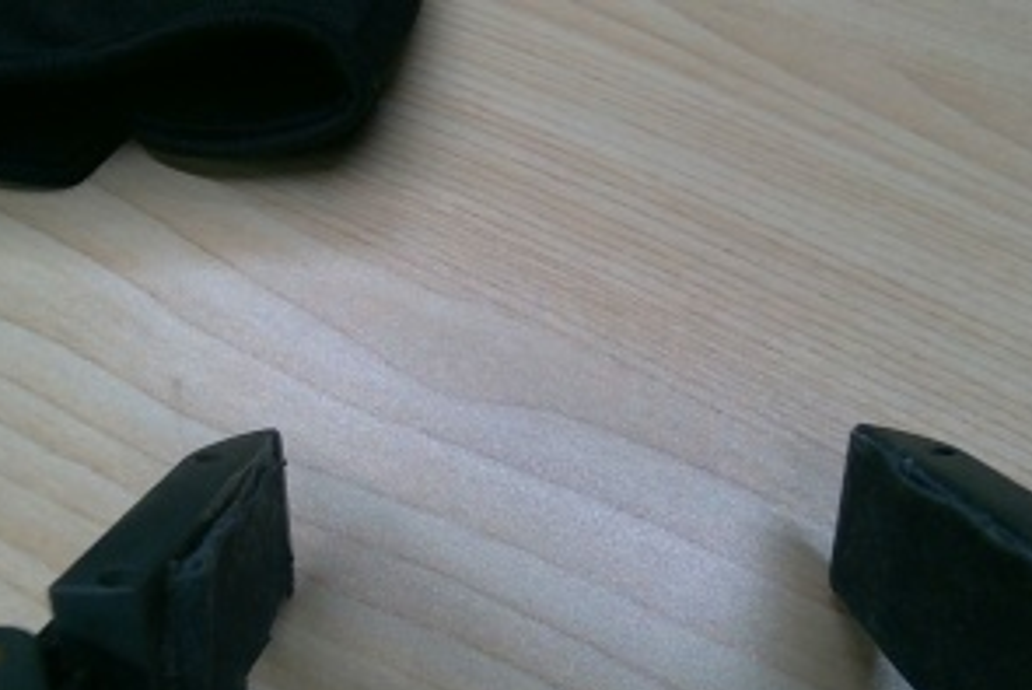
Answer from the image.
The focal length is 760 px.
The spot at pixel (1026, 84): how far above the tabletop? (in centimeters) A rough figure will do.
0 cm
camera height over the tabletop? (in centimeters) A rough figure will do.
10 cm
